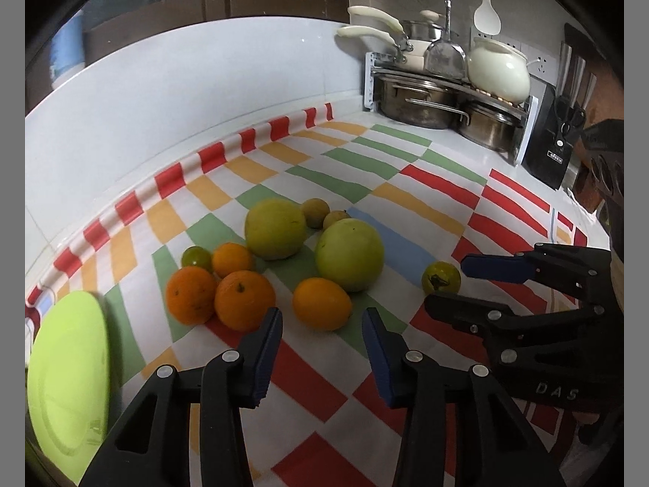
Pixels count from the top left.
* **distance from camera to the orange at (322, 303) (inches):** 5.2
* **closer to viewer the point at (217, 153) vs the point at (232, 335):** point at (232, 335)
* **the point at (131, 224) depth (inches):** 9.4
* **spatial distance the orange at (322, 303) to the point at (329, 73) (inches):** 19.5
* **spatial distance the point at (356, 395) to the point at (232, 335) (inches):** 3.5
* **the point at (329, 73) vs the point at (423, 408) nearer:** point at (423, 408)
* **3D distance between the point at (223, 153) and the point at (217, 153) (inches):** 0.4
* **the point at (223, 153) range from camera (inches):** 12.2
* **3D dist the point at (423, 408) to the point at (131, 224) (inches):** 14.3
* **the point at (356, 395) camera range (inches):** 4.6
